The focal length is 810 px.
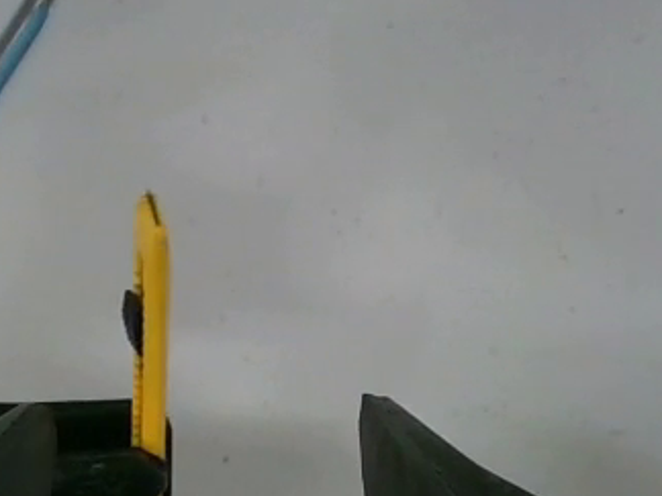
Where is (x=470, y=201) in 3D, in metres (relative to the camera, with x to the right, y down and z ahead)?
(0.044, -0.015, 0.268)

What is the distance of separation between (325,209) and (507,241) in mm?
73

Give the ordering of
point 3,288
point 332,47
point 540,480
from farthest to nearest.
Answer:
point 3,288
point 332,47
point 540,480

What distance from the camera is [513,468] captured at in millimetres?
262

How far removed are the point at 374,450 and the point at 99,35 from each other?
30.7 cm

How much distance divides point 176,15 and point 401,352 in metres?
0.176

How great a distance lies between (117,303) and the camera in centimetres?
38.8

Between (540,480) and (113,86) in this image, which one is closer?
(540,480)

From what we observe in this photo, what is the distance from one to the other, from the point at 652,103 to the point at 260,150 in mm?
146

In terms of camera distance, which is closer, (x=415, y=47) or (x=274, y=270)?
(x=415, y=47)

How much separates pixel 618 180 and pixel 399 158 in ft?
0.241

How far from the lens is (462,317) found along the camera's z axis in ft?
0.891

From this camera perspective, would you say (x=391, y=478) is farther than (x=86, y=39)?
No

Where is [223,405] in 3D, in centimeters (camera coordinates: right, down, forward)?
(-4.7, 6.8, 34.5)

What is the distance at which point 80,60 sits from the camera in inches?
15.59

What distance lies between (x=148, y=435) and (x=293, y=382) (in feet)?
0.417

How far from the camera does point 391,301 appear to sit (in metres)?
0.289

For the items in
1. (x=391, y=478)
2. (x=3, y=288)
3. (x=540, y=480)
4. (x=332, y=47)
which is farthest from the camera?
(x=3, y=288)

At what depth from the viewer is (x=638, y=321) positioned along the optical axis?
0.237 m

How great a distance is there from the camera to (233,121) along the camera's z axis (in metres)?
0.332

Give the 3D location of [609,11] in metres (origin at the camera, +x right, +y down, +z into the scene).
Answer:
(0.076, -0.065, 0.239)

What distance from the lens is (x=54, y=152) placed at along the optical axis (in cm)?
41.5

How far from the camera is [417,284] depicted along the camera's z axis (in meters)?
0.282
